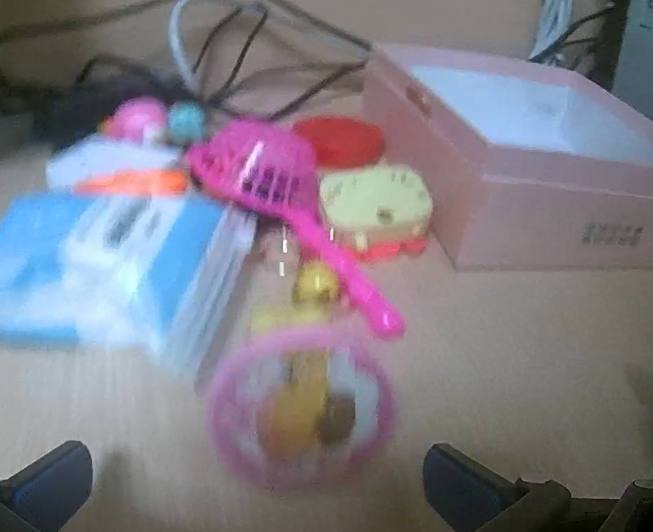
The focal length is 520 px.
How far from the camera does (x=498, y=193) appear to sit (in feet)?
0.727

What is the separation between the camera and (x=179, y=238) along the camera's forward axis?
194 mm

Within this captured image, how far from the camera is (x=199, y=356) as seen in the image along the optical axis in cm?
18.7

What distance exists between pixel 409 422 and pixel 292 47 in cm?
35.6

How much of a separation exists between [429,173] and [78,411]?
8.13 inches

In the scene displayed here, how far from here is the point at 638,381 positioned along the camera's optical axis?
19.9cm

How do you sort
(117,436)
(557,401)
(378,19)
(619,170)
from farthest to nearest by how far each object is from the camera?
(378,19) > (619,170) > (557,401) > (117,436)

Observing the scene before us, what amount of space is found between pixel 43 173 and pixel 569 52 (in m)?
0.479

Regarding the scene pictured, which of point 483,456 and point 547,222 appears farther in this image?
point 547,222

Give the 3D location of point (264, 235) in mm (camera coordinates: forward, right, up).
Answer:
(255, -31, 15)

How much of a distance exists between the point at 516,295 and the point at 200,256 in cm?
14.7

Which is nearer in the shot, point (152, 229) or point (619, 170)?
point (152, 229)

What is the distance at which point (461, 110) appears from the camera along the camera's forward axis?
39.3 centimetres

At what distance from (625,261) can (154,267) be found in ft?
0.816

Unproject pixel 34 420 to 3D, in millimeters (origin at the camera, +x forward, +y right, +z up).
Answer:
(156, -102, -53)

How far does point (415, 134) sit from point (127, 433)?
219 millimetres

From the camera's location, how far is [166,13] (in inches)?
14.93

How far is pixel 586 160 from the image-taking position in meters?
0.218

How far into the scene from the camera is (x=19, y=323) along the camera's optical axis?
165mm

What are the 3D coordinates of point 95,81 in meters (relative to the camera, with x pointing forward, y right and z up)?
(0.383, -0.186, 0.159)

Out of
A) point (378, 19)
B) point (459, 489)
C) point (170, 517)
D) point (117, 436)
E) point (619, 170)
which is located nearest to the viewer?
point (459, 489)

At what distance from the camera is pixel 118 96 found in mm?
335

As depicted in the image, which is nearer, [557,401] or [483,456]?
[483,456]
